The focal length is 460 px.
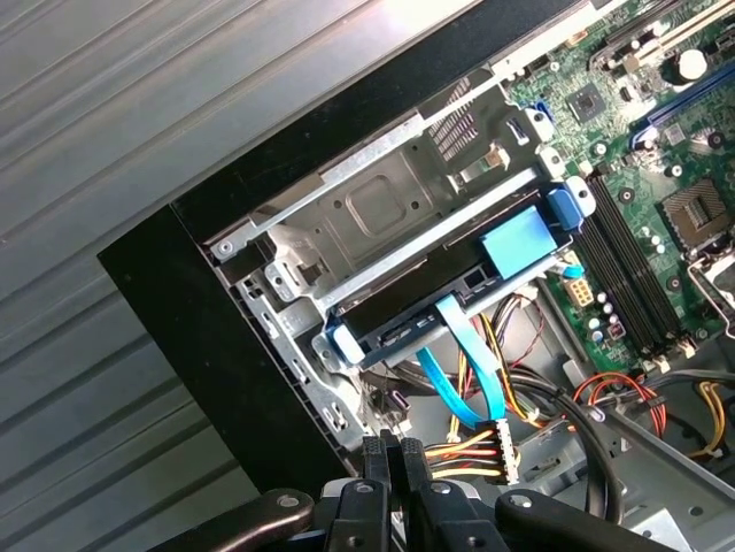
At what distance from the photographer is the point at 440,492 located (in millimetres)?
111

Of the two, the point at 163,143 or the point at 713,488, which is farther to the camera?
the point at 163,143

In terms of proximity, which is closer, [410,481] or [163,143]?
[410,481]

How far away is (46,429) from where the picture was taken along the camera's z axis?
0.354 metres

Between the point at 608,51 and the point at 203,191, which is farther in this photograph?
the point at 608,51

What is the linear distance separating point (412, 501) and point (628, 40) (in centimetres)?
34.2

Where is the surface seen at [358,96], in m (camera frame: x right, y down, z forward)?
(-0.003, -0.067, 0.164)

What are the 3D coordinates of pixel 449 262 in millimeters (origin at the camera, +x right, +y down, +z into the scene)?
(34, -8, 191)

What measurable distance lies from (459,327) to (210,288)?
3.82 inches

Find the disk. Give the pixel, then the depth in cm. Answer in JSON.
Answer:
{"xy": [459, 269], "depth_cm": 19.1}

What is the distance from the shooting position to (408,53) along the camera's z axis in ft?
0.534

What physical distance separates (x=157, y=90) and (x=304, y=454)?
291 millimetres

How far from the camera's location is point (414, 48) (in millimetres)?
163

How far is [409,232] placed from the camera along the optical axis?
1.110 feet

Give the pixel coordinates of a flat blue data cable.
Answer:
(479, 359)

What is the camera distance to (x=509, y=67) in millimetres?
171

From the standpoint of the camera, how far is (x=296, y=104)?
0.335 m

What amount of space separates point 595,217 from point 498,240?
17.8cm

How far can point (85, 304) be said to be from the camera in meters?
0.346
